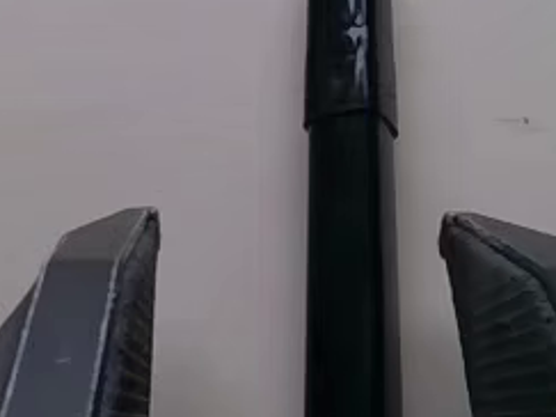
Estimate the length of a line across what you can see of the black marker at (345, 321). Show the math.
Real size ≈ 1.0 cm
Edge pixels: (307, 321), (396, 321)
Size in pixels = 396 - 307 = 89 px
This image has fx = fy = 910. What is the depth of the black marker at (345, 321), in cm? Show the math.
Depth = focal length * real size / size in pixels = 910 * 1.0 / 89 = 10.2 cm
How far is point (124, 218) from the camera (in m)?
0.099
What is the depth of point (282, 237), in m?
0.119
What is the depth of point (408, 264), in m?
0.115
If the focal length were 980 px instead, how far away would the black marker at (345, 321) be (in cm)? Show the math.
Depth = focal length * real size / size in pixels = 980 * 1.0 / 89 = 11.0 cm
